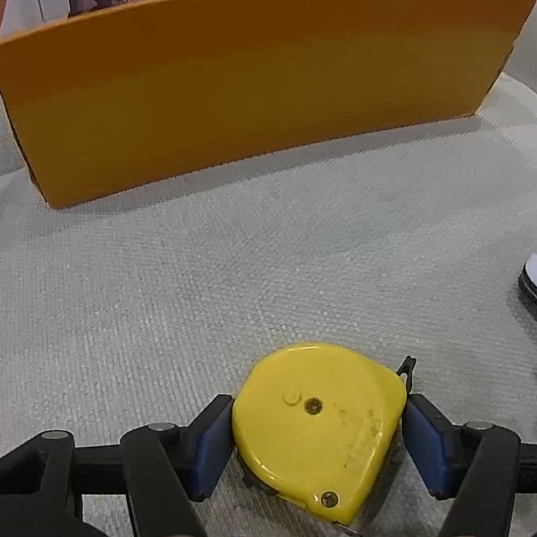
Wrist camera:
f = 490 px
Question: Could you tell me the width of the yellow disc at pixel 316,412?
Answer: 0.043 meters.

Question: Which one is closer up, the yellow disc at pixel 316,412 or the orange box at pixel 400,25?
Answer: The yellow disc.

